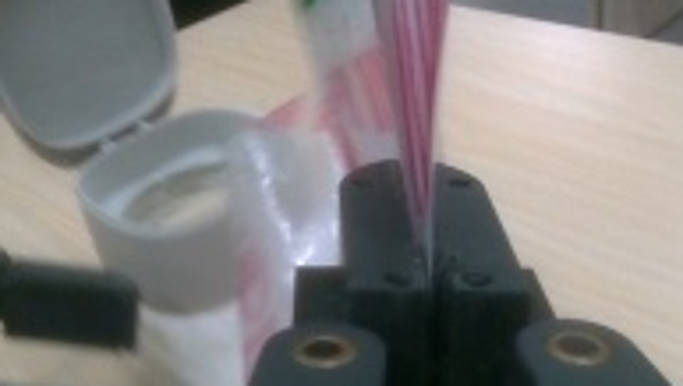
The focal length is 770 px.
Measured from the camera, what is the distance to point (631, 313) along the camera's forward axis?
324mm

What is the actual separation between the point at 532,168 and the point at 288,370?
375 mm

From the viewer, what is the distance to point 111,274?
0.225m

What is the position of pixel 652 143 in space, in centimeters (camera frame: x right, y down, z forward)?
(17.2, -2.8, 42.7)

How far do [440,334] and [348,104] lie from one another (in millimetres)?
47

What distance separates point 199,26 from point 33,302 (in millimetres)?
504

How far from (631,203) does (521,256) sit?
0.069m

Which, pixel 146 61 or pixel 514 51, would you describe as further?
pixel 514 51

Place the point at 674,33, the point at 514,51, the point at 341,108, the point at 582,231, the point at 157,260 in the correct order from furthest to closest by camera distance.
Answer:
the point at 674,33 > the point at 514,51 > the point at 582,231 > the point at 157,260 > the point at 341,108

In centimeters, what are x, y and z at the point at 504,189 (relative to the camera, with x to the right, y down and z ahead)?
(8.7, -0.2, 41.2)

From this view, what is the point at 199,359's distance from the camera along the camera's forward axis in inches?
11.00

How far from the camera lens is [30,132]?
0.910 ft

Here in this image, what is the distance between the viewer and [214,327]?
0.888 feet

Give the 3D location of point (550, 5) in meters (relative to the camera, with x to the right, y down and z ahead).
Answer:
(0.574, -0.518, 2.109)

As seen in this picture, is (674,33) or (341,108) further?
(674,33)

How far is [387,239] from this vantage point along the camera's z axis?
9.0 centimetres

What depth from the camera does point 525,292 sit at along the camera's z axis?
79mm

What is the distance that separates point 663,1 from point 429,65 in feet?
6.638

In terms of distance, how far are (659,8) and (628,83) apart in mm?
1591

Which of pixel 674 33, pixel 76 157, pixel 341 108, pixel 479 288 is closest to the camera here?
pixel 479 288

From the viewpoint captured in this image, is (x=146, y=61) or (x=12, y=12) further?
(x=146, y=61)

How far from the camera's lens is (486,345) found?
0.257ft

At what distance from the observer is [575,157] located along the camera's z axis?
1.403 ft
